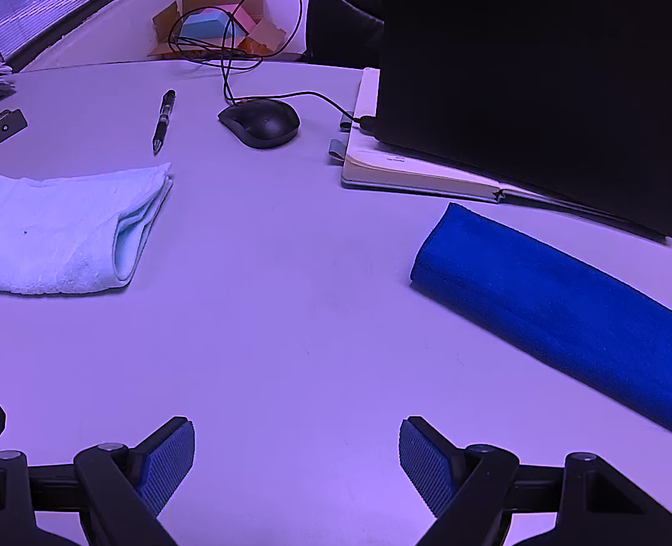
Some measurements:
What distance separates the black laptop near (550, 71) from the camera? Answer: 311 mm.
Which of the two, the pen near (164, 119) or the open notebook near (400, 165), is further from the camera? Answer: The pen.
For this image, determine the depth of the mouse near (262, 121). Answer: 467 mm.
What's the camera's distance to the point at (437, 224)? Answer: 360 mm.
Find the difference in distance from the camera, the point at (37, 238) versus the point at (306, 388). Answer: 79 mm.
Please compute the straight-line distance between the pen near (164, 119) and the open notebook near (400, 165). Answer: 294 mm.
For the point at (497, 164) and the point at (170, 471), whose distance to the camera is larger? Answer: The point at (497, 164).
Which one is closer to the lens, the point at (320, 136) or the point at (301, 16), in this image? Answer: The point at (320, 136).
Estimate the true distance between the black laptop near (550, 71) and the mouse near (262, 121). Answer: 286 mm.
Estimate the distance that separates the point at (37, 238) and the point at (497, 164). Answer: 428 mm.
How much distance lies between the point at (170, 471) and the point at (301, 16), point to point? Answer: 1854 mm.
